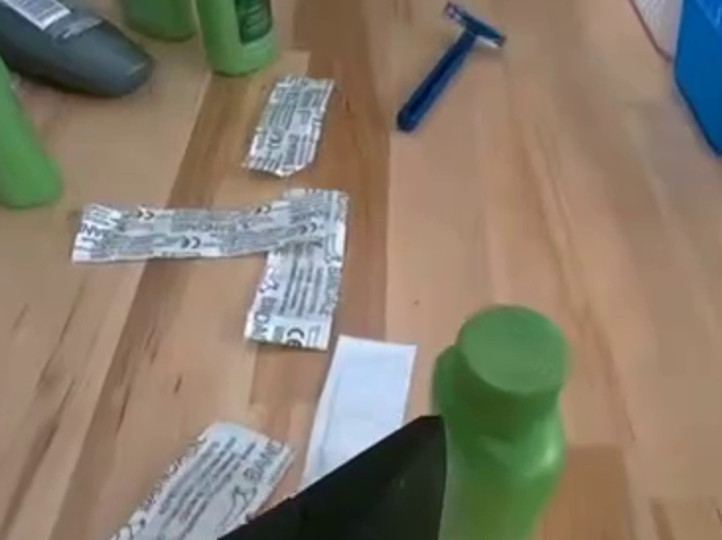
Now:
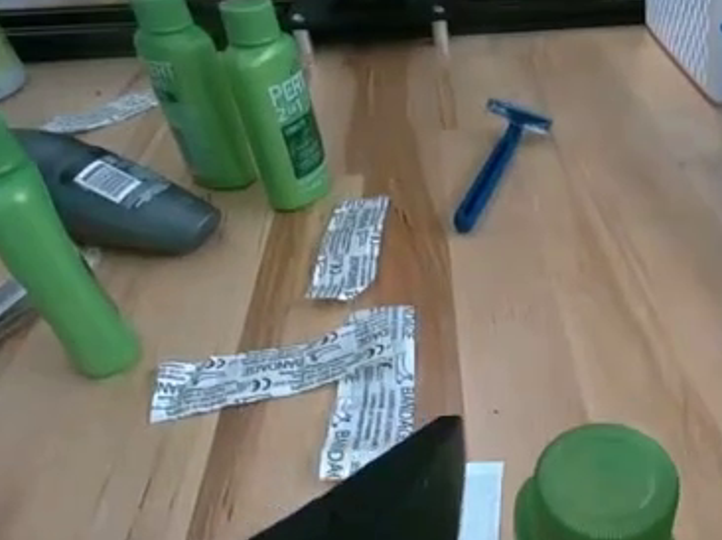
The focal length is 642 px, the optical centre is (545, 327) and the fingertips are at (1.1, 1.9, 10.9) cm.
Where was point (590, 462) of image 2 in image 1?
[504, 333]
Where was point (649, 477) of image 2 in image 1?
[550, 353]
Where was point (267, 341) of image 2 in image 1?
[198, 202]
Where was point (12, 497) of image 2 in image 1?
out of view
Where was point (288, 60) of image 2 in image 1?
out of view
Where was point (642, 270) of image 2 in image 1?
[566, 197]
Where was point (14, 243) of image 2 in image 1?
out of view
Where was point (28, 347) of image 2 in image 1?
out of view
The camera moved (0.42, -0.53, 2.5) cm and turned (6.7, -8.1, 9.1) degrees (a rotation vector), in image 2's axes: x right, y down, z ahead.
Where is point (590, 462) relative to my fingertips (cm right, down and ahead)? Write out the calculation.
Match in image 1: (504, 333)
Lens distortion: small
With the camera's turn undone = (504, 333) rotated by (-6.7, 8.1, -9.1) degrees = (602, 408)
Parallax in y = 408 - 462 = -54 px
Pixels from centre = 408 - 327 = 81 px
Depth = (focal length × move down - pixels from centre × move ahead) / parallax = (642 × (-0.53) - 81 × 2.5) / (-54) = (-340.26 - 202.5) / (-54) = -542.76 / (-54) = 10.1 cm
Right of the camera = (x - centre x) × depth / focal length = (590 - 545) × 10.1 / 642 = 0.7 cm
Down from the camera = (y - centre y) × depth / focal length = (462 - 327) × 10.1 / 642 = 2.1 cm
From the fingertips = (right, down, depth) - fingertips = (0.7, 2.1, 10.1) - (1.1, 1.9, 10.9) = (-0.4, 0.2, -0.8) cm
Is that point where the fingertips would close? yes
